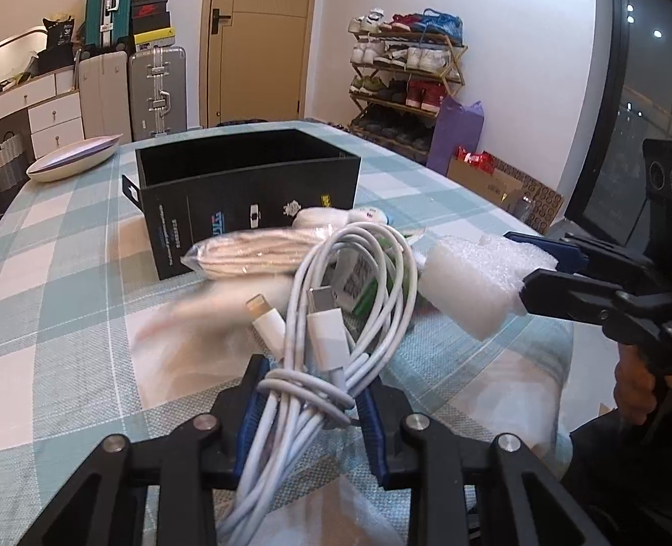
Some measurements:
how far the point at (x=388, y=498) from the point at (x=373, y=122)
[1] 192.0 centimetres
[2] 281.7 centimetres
[1] 192.0 centimetres
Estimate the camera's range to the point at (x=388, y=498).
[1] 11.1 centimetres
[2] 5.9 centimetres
[1] 11.1 centimetres
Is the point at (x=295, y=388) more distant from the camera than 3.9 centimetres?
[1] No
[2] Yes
[2] Yes
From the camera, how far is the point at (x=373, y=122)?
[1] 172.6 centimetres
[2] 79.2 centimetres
[1] 172.6 centimetres
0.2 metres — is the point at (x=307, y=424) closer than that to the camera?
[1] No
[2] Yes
[2] Yes
